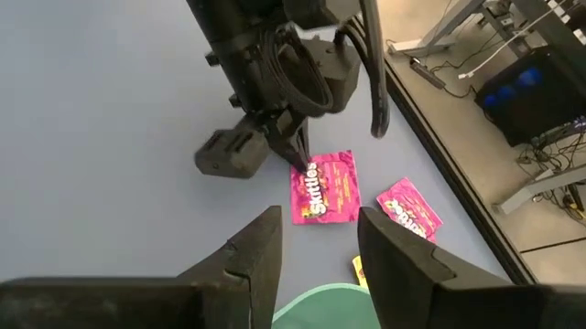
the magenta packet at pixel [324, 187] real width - 7 centimetres
